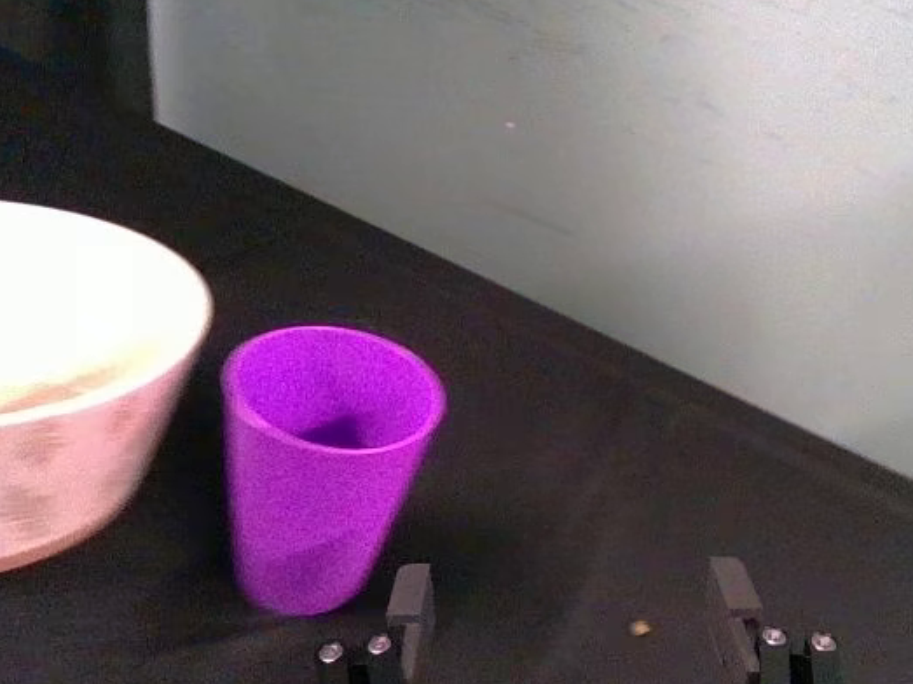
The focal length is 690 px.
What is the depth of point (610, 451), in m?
0.363
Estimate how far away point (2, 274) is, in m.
0.257
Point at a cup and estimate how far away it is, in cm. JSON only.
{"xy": [336, 409], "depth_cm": 24.5}
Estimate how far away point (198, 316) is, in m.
0.232
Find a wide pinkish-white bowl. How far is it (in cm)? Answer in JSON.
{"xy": [88, 316], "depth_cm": 26.7}
